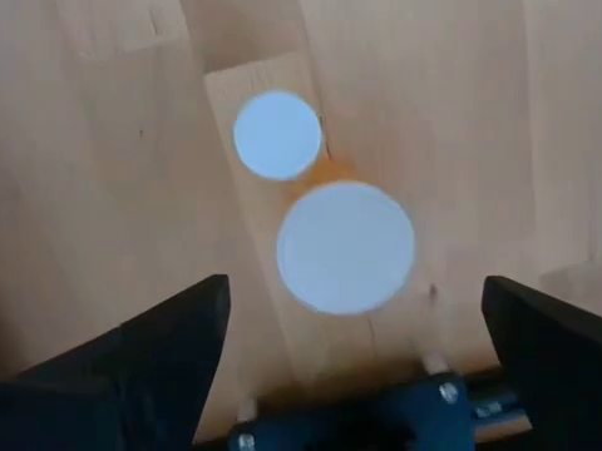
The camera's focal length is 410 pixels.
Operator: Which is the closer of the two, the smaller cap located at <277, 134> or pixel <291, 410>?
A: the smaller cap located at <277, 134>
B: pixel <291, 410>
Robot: A
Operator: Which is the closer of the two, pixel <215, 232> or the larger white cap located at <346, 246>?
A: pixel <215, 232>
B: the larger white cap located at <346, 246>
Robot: B
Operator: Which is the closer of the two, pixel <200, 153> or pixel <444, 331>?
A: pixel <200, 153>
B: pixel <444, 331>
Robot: A
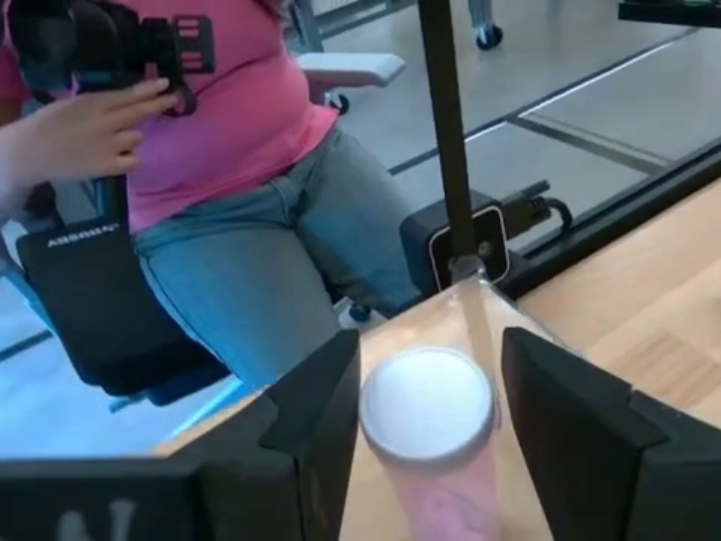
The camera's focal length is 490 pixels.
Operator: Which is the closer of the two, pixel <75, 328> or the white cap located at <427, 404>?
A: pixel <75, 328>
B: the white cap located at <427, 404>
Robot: B
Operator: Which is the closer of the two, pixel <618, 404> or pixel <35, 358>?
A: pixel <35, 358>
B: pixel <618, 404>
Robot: B
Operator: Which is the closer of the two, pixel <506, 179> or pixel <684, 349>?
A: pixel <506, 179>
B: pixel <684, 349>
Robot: B
